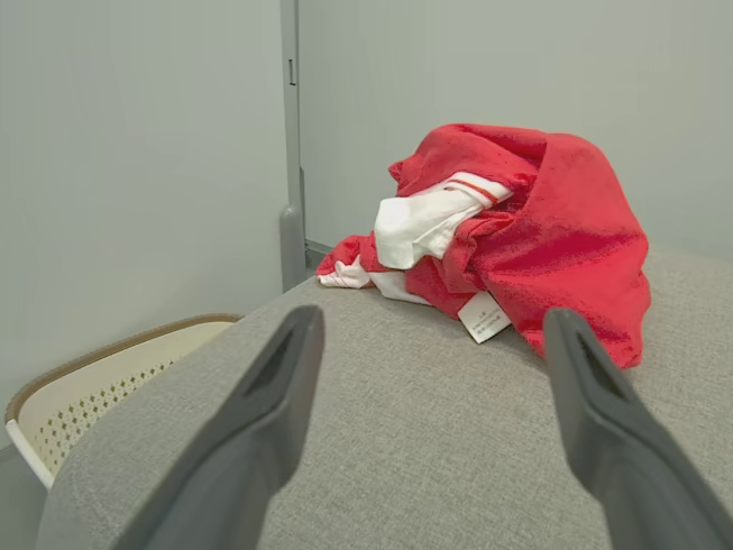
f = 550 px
Judging by eye, the spot at pixel (58, 221) is 23.7 inches from the camera.
The scene depth at the spot at pixel (597, 136) is 31.3 inches.
The spot at pixel (518, 401) has a depth from the camera of 11.7 inches.
Looking through the camera, the spot at pixel (309, 48) is about 39.8 inches away.
Between the spot at pixel (106, 28) and the spot at pixel (258, 19), the distance is 8.2 inches.
The spot at pixel (258, 19) is at a depth of 28.6 inches.
The actual distance between the spot at pixel (518, 401) and the spot at pixel (597, 136) is close to 24.6 inches.
Going straight from the spot at pixel (58, 221) to the spot at pixel (678, 40) covers 30.8 inches.
